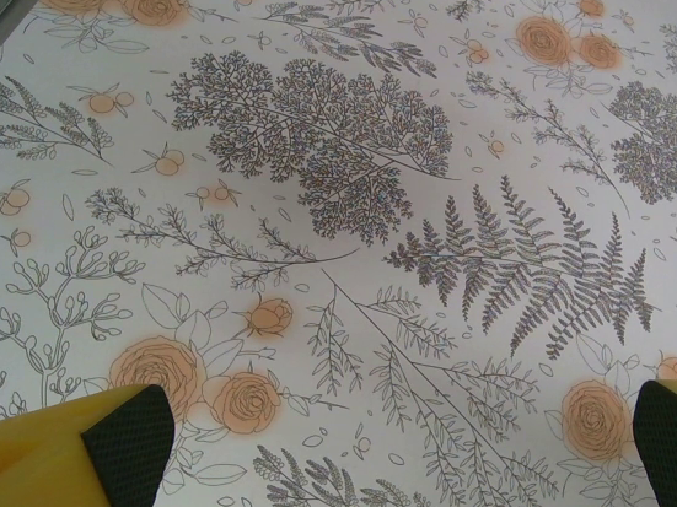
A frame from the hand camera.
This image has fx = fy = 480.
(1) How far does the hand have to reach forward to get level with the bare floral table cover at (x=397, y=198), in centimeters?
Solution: 17 cm
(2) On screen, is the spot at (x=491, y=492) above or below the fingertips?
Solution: below
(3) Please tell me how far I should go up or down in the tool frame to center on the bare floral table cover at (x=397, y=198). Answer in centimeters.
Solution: down: 3 cm
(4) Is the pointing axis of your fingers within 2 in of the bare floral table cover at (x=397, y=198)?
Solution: yes
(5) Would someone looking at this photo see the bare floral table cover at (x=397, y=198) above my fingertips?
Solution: yes
